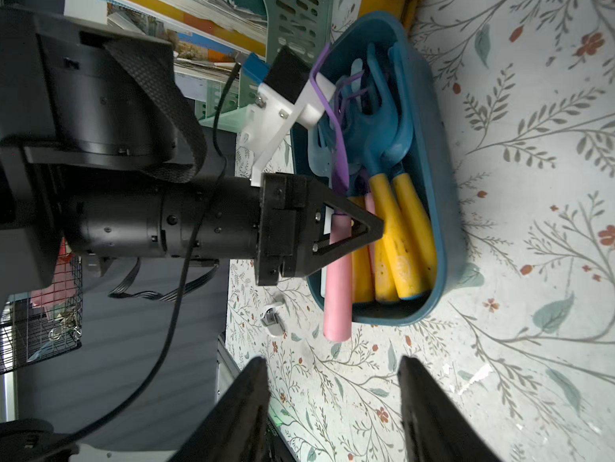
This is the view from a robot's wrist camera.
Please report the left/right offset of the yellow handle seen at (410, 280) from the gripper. From here, 5.9 cm right.
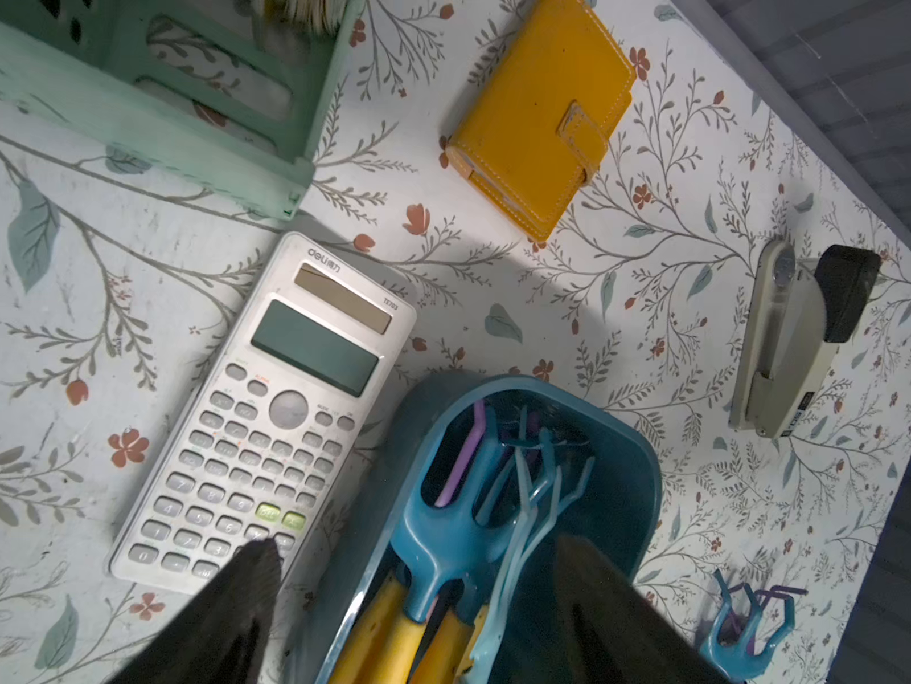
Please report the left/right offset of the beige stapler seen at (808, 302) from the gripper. From here, 30.2 cm right.
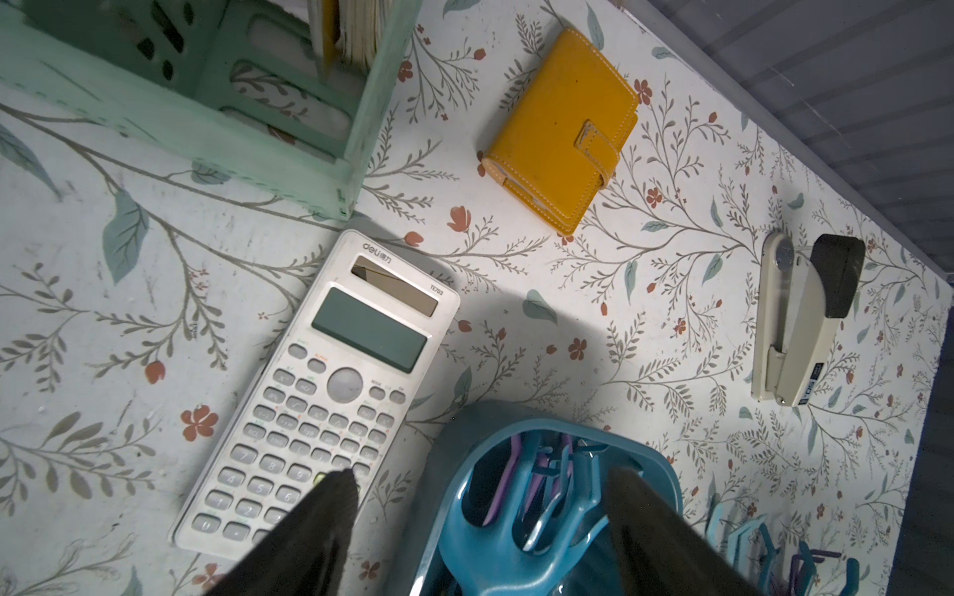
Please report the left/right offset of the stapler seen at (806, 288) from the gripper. From here, 28.8 cm right.
